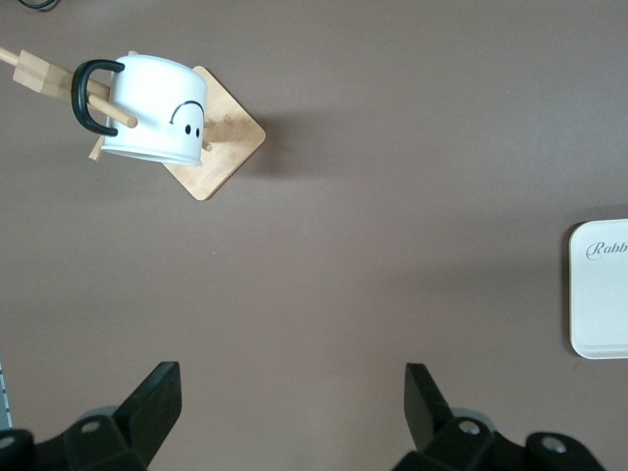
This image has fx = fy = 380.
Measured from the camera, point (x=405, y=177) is 60.7 cm away.
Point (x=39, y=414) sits 73.1 cm from the camera.
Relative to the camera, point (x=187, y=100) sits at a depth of 35.1 cm.
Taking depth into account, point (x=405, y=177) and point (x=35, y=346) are 74.7 cm apart.
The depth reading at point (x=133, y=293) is 68.0 cm.
